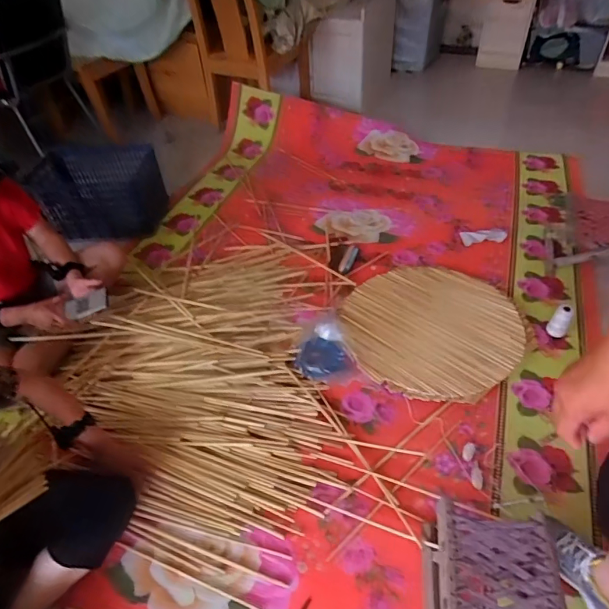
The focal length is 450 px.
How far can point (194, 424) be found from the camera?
1223mm

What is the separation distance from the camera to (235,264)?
1.63 metres

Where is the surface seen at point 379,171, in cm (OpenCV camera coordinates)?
(32.8, -57.9, 194.6)

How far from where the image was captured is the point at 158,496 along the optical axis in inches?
43.97

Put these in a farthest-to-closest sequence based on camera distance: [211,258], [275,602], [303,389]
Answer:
[211,258] > [303,389] > [275,602]

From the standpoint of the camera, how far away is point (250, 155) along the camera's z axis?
82.58 inches

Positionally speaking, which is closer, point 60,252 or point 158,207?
point 60,252

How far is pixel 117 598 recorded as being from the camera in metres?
0.97

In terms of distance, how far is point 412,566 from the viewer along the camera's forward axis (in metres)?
0.97

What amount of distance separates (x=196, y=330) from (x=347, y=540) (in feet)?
2.43

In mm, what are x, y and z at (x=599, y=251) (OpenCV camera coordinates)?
(979, -175, 1481)

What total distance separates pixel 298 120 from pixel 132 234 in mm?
884

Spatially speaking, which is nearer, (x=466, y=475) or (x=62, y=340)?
(x=466, y=475)

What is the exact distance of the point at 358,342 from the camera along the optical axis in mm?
1342

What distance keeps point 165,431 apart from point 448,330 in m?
0.86

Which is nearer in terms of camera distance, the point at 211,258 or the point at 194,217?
the point at 211,258

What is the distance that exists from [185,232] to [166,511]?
3.517ft

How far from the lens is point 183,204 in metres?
1.88

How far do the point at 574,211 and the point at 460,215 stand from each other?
0.39m

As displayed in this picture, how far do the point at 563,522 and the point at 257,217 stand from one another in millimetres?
1410

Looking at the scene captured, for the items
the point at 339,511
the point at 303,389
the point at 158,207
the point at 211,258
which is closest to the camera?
the point at 339,511

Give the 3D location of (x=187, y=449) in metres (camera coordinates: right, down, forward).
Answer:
(-0.310, 0.384, 1.181)

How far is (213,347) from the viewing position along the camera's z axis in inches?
53.87
